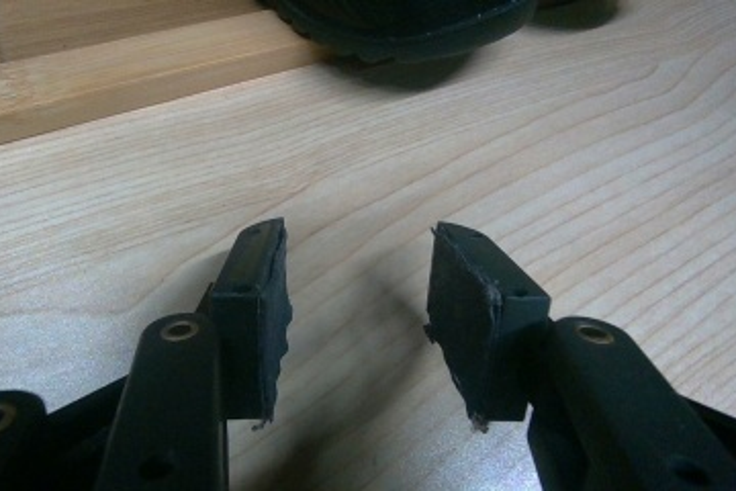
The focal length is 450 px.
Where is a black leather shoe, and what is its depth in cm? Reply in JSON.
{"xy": [375, 29], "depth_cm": 12.9}
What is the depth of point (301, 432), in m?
0.096
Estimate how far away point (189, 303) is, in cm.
10.8
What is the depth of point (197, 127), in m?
0.136
